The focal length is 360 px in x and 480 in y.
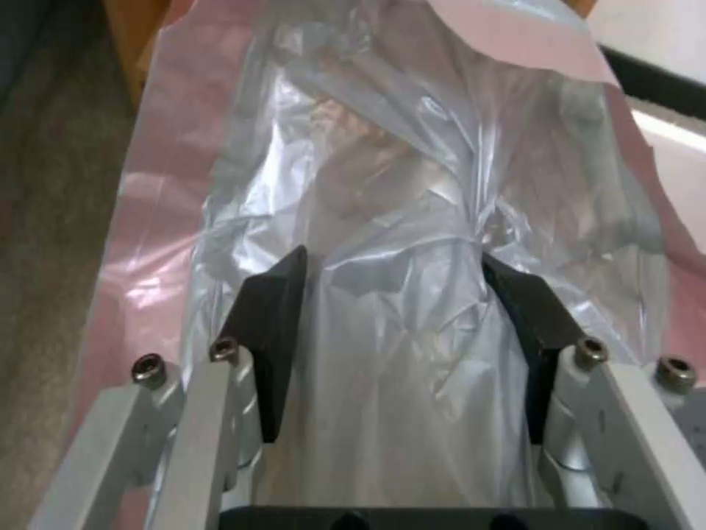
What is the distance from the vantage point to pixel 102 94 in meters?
0.408

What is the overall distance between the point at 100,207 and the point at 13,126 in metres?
0.112

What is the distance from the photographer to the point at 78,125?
390mm

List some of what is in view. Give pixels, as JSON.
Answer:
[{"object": "garbage bag", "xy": [412, 192]}]

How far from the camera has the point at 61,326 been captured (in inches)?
13.29

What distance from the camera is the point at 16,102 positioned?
0.377 meters

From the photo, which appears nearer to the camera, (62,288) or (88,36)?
(62,288)

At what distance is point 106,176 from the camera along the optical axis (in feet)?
1.243

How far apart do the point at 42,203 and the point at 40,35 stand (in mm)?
161

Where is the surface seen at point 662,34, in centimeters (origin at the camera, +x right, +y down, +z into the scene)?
(53.1, -29.8, 61.3)

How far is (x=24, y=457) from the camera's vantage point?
0.316 meters

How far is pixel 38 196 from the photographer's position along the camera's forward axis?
1.208 feet

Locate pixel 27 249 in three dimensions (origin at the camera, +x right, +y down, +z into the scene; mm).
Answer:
(-336, -12, 364)

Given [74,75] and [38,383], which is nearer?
[38,383]

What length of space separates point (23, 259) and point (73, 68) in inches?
6.77

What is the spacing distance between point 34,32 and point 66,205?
0.550 ft

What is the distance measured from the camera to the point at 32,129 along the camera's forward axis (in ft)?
1.232
